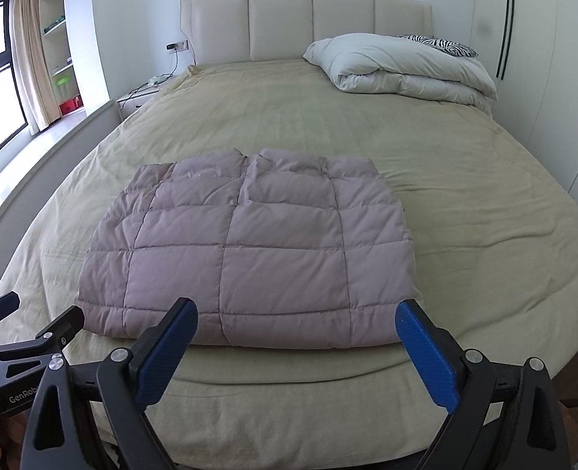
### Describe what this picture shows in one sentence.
Two black robot grippers with blue pads are held over a bed where a light purple quilted item lies spread out, with a folded white duvet near the headboard.

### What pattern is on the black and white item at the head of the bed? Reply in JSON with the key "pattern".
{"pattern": "zebra stripes"}

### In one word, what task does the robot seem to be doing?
Folding

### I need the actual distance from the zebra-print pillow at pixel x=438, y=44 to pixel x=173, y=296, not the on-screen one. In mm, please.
1542 millimeters.

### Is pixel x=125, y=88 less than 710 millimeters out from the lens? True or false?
False.

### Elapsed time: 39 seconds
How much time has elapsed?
39 seconds have elapsed.

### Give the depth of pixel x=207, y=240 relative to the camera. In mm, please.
290 millimeters.

